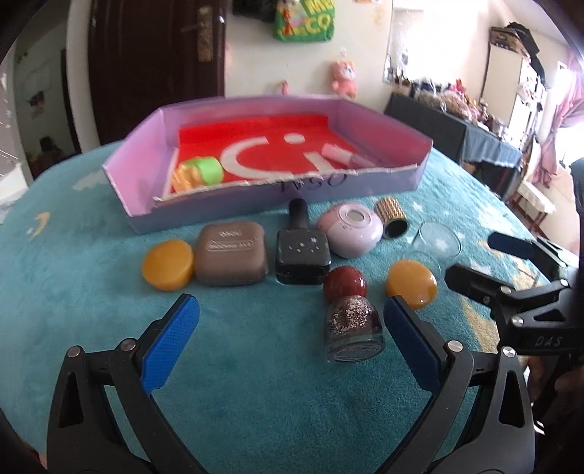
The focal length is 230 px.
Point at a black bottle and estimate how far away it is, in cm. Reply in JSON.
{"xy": [303, 254], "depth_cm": 13.6}
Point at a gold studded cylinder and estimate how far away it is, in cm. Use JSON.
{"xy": [388, 208], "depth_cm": 17.6}
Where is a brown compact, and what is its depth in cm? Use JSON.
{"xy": [230, 252], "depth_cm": 13.5}
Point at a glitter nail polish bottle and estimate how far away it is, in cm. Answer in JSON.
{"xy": [353, 325], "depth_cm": 9.6}
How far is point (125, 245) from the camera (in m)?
0.153
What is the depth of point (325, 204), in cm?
20.8
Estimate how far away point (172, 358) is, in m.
0.073
